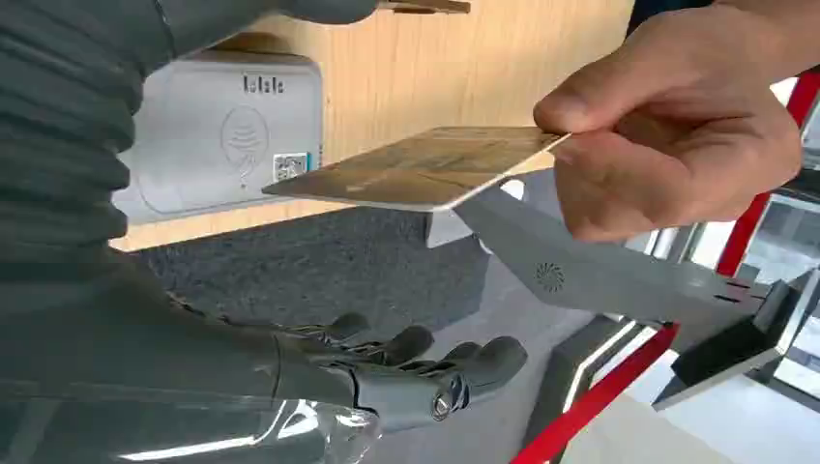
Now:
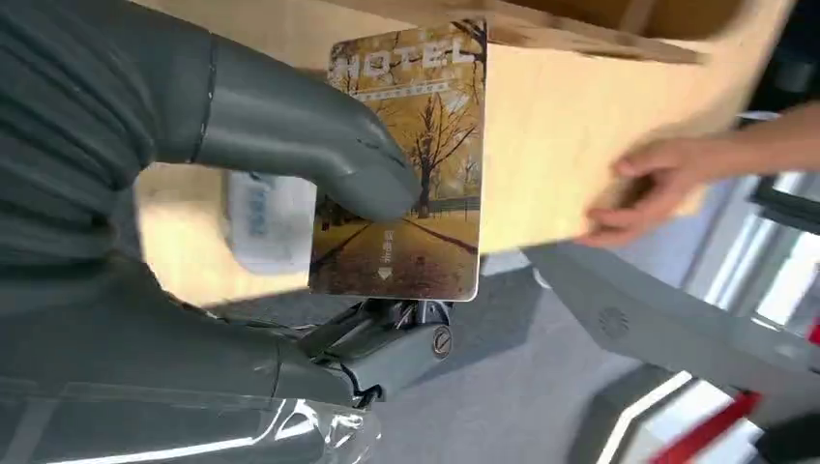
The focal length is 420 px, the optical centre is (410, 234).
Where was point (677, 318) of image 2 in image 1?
[605, 265]
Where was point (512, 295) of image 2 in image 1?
[461, 264]
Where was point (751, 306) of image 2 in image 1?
[685, 253]
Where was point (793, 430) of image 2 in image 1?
[703, 350]
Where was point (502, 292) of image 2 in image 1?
[452, 261]
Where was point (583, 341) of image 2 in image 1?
[535, 302]
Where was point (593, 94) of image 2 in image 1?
[459, 45]
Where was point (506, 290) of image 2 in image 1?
[455, 259]
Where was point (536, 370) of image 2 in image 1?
[493, 334]
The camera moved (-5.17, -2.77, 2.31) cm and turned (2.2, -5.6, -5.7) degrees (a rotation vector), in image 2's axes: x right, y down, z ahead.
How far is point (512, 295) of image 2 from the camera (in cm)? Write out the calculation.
Same point in image 1: (461, 264)
Lens distortion: small
Corrected for the turn = (461, 264) rotated by (-2.2, 5.6, 5.7) degrees = (499, 288)
Shift in x = 499 - 512 = -13 px
Pixels from centre = 499 - 410 = 89 px
Depth = (focal length * move right - pixels from centre * move ahead) / shift = (420 * (-5.17) - 89 * 2.31) / (-13) = (-2171.4 - 205.59) / (-13) = -2376.99 / (-13) = 182.8 cm
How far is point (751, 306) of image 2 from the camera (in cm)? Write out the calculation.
Same point in image 1: (685, 253)
Lens distortion: small
Corrected for the turn = (685, 253) rotated by (-2.2, 5.6, 5.7) degrees = (745, 303)
Shift in x = 745 - 751 = -6 px, too small to triangulate
Estimated depth ~ 351.0 cm
